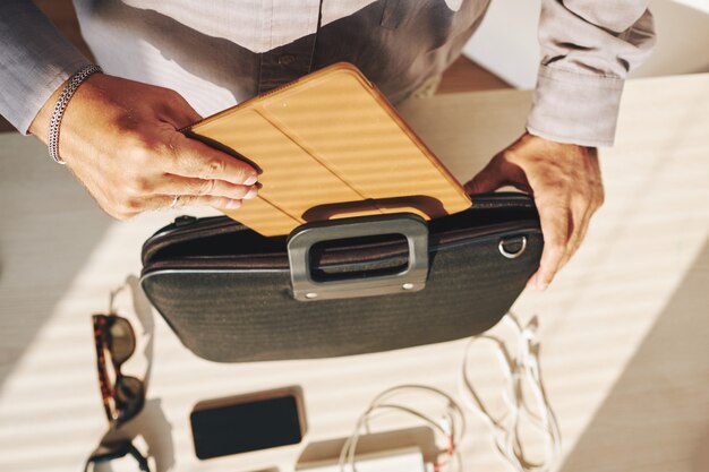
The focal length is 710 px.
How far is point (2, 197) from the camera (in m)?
0.838
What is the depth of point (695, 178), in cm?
90.3
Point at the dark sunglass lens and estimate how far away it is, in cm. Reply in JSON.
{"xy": [120, 340], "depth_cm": 79.3}
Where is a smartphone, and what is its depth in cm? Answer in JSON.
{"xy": [248, 422], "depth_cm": 79.5}
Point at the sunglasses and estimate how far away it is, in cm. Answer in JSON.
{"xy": [110, 368], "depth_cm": 81.0}
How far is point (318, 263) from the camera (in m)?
0.665
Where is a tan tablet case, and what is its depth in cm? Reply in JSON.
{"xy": [330, 154], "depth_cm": 60.4}
